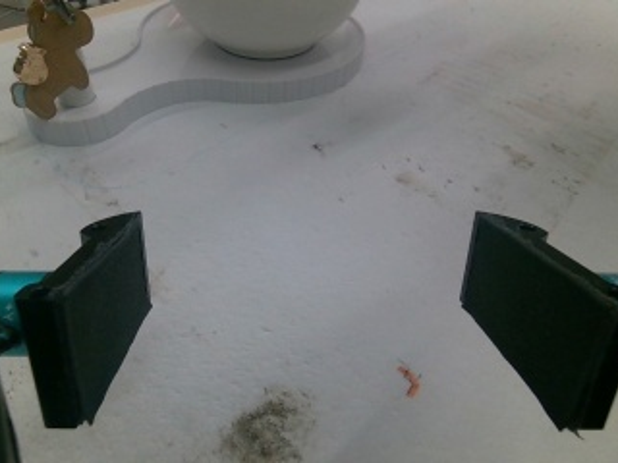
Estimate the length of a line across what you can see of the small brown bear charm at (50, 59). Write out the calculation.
True size: about 3.2 cm
Edges: (17, 56), (82, 63)
Apparent size = sqrt((82 - 17)^2 + (63 - 56)^2) = 65 px
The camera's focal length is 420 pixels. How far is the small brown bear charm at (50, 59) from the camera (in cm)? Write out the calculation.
Distance = focal length * true size / apparent size = 420 * 3.2 / 65 = 20.7 cm
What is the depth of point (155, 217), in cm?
20.1
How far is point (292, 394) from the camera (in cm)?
14.5
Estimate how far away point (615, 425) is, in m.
0.142
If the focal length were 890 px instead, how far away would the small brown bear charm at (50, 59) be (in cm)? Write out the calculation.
Distance = focal length * true size / apparent size = 890 * 3.2 / 65 = 43.8 cm
